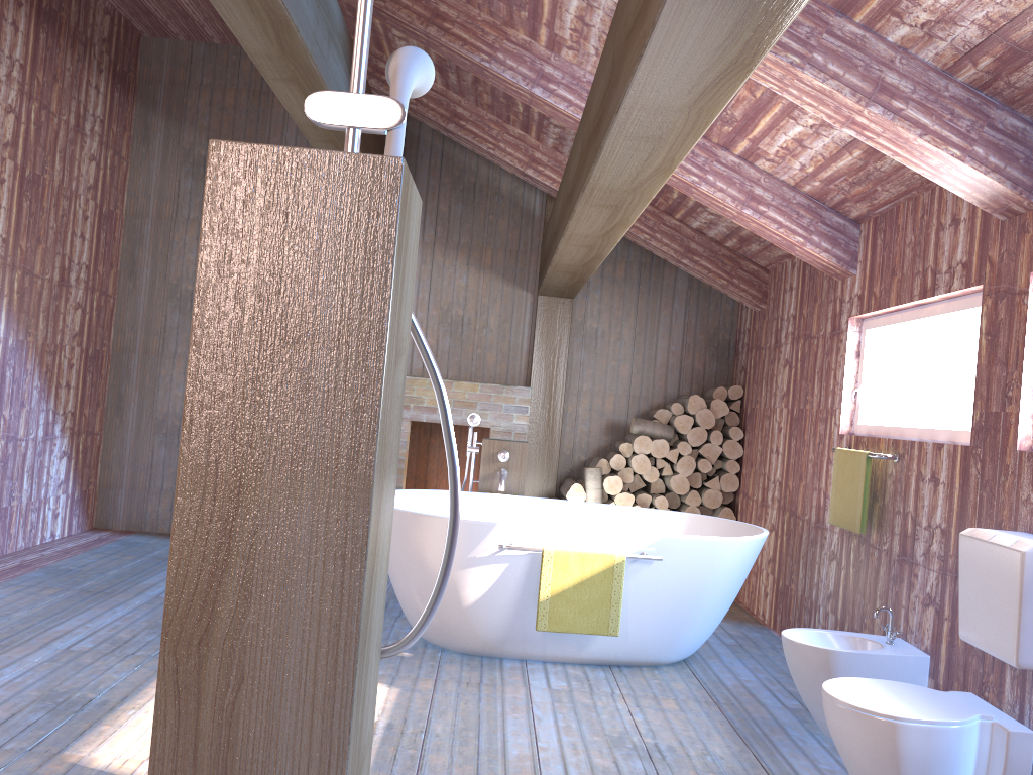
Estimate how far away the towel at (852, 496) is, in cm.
404.9
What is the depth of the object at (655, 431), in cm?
628.3
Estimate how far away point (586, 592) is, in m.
3.875
